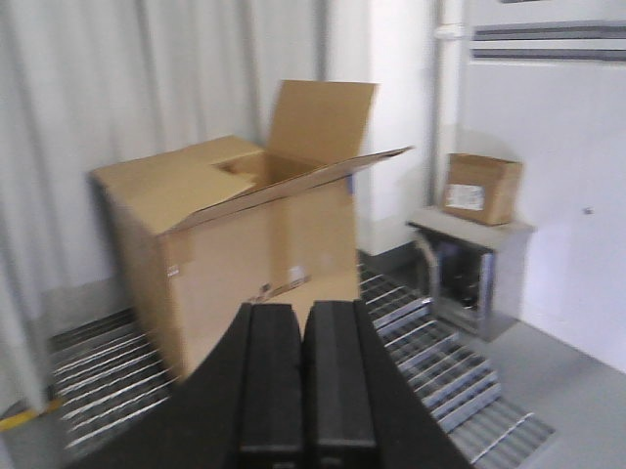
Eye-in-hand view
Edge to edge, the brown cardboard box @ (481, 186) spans 0.21 metres.
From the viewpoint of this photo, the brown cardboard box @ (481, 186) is 1.55 metres away.
